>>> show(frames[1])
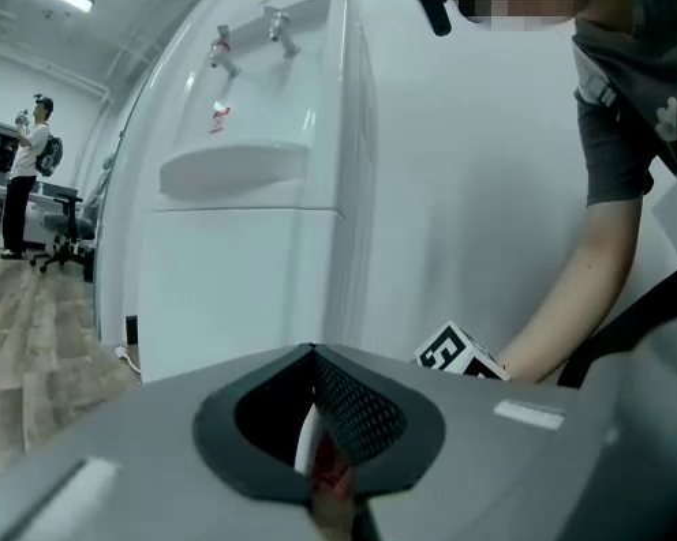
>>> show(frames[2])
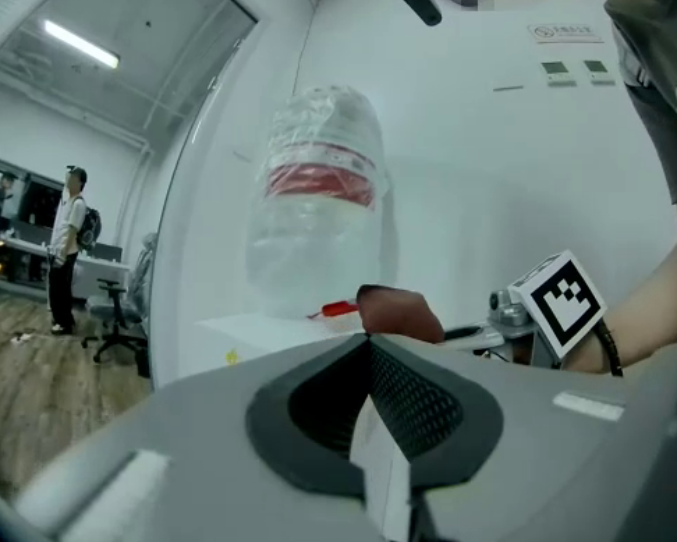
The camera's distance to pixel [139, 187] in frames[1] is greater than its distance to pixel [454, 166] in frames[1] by 7.7 cm.
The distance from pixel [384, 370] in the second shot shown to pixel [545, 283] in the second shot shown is 14.7 cm.
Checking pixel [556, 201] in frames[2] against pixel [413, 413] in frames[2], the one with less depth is pixel [413, 413] in frames[2].
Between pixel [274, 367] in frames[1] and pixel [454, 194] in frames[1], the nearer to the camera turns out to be pixel [274, 367] in frames[1].
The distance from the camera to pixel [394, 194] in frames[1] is 41.3 cm.
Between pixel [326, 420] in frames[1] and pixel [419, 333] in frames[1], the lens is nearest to pixel [326, 420] in frames[1].
